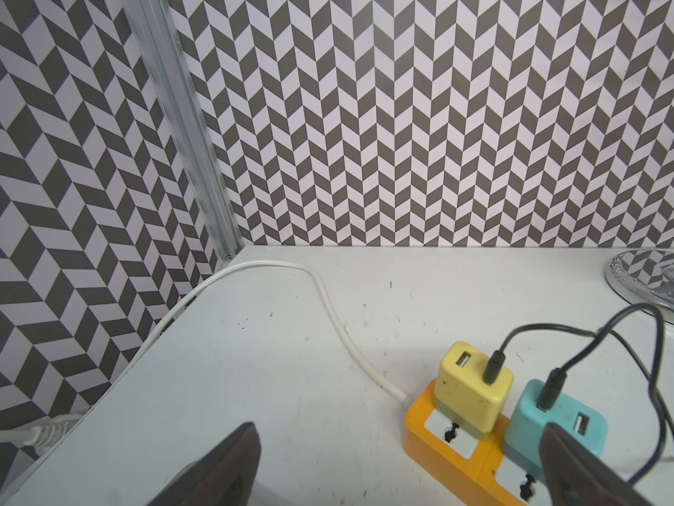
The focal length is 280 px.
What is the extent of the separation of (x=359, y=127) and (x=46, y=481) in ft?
1.489

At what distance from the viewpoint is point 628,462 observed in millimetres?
164

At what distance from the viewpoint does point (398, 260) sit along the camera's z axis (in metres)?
0.415

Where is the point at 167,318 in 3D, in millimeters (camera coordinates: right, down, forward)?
(-204, 78, 382)

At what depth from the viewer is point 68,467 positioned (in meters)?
0.233

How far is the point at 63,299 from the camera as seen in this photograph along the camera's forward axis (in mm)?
309

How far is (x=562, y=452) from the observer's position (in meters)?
0.064

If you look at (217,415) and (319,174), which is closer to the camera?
(217,415)

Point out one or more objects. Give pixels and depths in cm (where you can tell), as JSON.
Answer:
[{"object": "teal charger", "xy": [554, 416]}, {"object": "yellow charger", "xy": [473, 390], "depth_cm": 15.5}]

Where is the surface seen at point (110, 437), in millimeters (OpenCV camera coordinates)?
(-176, 137, 248)

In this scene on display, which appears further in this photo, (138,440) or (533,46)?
(533,46)

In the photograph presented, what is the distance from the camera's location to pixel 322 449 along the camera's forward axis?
20.4cm

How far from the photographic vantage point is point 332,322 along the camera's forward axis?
1.038 feet

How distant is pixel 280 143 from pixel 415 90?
21.6cm

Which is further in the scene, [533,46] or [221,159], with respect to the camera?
[221,159]

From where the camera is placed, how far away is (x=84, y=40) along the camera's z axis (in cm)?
33.6

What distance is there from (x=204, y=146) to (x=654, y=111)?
64.5 cm

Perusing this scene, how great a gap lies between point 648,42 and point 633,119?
8.6cm
